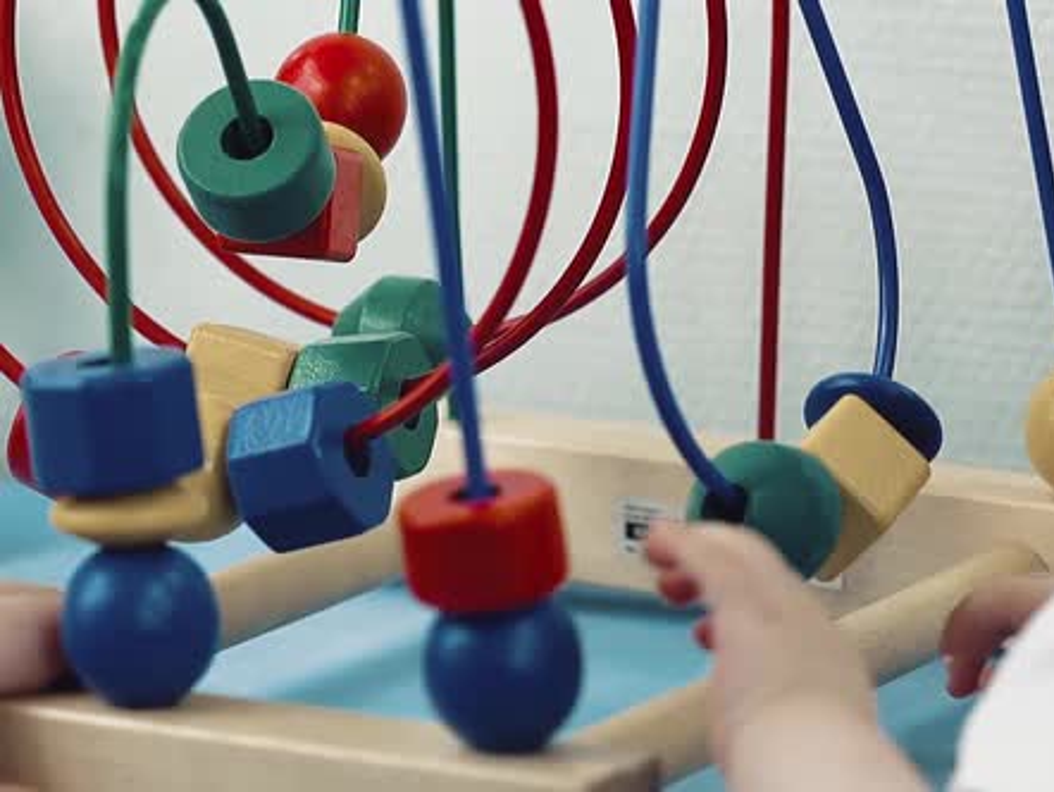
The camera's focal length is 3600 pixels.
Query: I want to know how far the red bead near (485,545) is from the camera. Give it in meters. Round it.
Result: Somewhere near 0.65 meters.
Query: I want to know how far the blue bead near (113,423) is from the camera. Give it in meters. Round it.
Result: Somewhere near 0.69 meters.
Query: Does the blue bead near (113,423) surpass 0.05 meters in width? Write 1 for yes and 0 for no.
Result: 0
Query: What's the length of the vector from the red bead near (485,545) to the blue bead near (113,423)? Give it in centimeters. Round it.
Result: I'd say 8 centimeters.
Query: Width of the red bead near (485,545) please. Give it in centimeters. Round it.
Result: I'd put it at 3 centimeters.
